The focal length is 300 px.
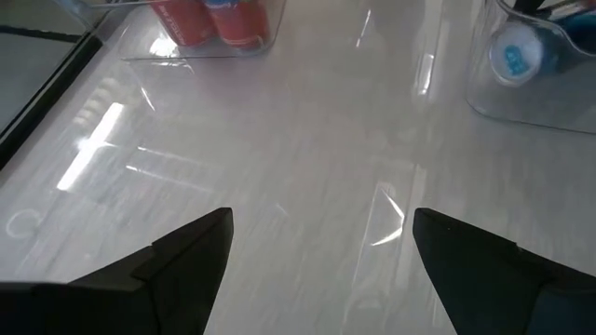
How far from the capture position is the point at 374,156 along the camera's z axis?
27.6 centimetres

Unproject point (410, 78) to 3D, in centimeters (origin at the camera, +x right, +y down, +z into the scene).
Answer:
(11.4, -9.5, 31.2)

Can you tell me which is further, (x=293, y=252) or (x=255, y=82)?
(x=255, y=82)

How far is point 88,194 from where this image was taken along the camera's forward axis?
0.312m

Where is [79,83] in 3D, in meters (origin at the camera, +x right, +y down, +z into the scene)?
(-0.295, -0.117, 0.399)

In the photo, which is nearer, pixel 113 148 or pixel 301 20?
pixel 113 148

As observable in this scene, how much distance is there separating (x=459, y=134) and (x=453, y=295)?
0.224 m

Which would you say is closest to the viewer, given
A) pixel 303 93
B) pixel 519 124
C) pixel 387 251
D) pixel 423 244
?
pixel 423 244

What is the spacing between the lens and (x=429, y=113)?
28.8 centimetres

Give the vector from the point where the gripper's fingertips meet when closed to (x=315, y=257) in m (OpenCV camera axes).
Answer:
(0.002, 0.051, 0.134)

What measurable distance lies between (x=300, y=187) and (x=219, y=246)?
0.602ft

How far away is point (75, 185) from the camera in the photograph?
31.9 cm

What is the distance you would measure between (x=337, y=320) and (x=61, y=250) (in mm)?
265

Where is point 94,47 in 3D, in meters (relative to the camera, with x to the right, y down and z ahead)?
(-0.291, -0.174, 0.423)

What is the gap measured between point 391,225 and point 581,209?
0.142 m

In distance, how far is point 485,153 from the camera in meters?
0.260

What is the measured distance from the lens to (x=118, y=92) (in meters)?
0.377

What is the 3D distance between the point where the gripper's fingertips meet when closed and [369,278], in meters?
0.142

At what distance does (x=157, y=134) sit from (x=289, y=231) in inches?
7.51

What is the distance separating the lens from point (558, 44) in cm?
25.0

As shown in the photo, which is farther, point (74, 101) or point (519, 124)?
point (74, 101)

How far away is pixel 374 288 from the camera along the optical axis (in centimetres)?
22.5

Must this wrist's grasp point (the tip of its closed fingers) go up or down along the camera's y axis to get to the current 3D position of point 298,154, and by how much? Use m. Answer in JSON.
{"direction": "up", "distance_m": 0.035}

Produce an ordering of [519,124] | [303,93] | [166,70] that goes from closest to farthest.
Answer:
[519,124], [303,93], [166,70]

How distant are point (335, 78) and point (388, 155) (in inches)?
4.33

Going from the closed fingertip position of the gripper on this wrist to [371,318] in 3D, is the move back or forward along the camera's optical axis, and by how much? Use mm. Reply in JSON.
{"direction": "forward", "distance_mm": 107}

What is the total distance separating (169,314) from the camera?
0.216ft
